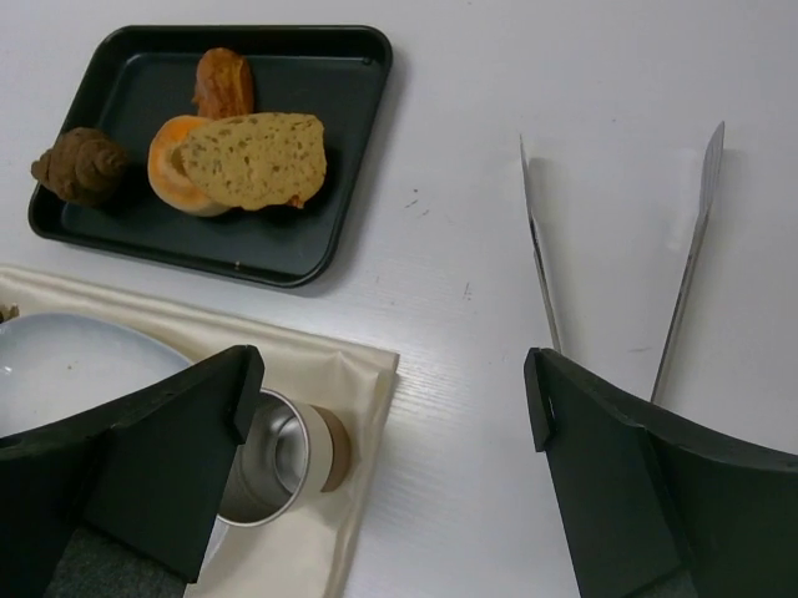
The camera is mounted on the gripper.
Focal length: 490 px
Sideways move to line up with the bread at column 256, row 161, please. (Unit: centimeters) left: 11.7 cm
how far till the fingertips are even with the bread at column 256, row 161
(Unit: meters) 0.245 m
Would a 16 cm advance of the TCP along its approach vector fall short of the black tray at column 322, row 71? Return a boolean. true
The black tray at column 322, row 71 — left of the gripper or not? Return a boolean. true
